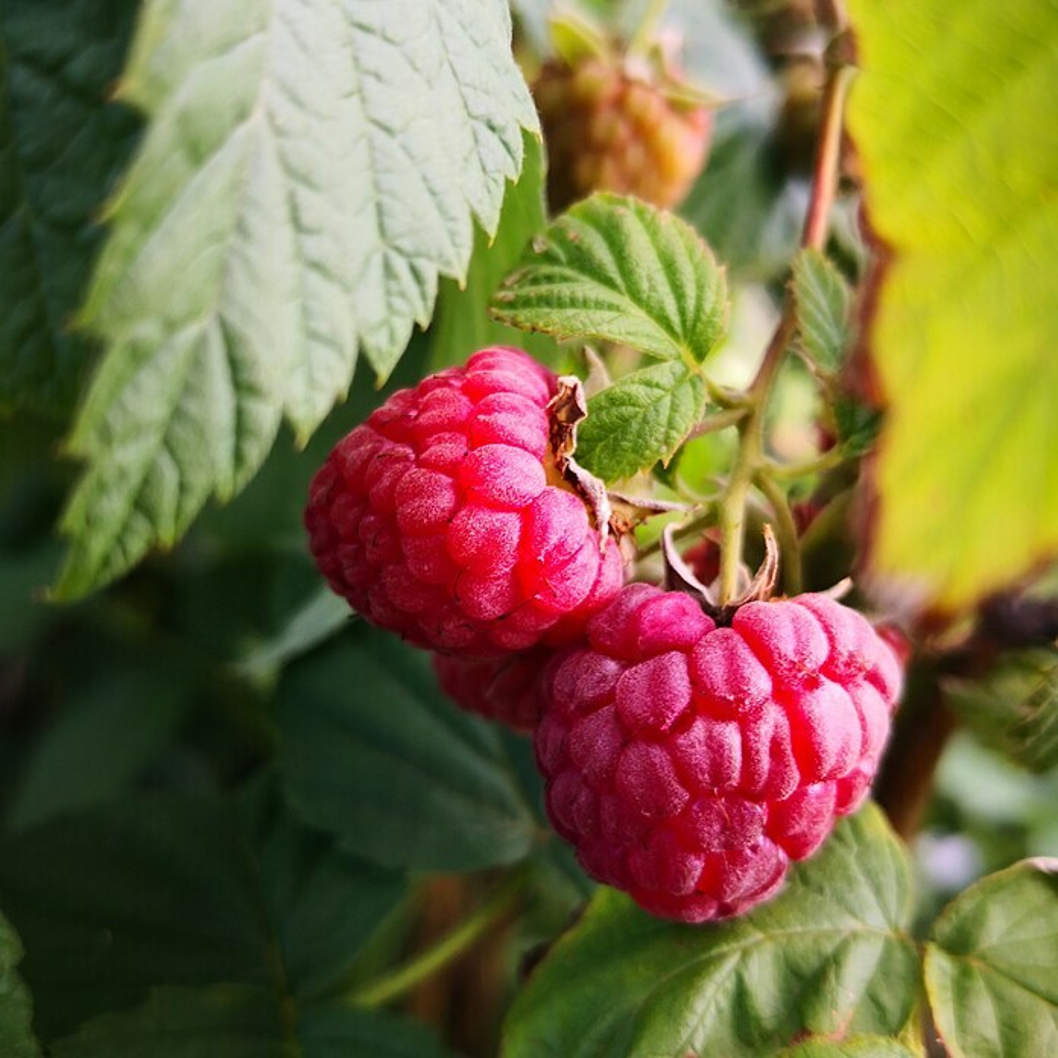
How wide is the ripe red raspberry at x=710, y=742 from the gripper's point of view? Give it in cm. 2 cm
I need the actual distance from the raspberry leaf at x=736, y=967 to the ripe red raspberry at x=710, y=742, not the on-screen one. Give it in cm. 2 cm
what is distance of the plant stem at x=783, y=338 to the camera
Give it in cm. 12 cm
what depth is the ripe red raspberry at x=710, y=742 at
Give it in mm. 102 mm
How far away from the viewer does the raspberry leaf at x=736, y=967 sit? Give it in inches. 4 in
